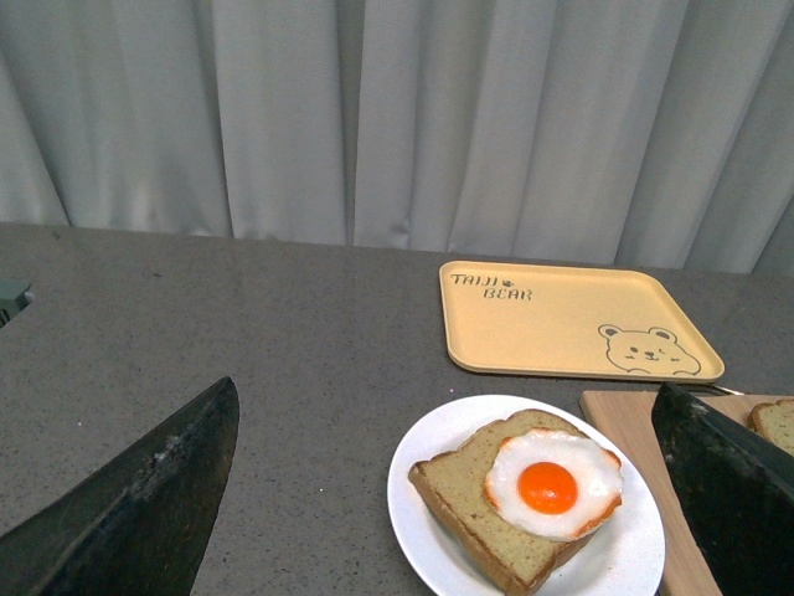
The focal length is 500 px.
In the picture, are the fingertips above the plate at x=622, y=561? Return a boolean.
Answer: true
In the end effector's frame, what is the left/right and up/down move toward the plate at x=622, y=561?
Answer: right 0.146 m, then down 0.250 m
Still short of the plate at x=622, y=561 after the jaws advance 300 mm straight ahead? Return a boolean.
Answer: false
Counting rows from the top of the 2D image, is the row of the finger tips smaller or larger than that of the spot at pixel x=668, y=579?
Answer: smaller
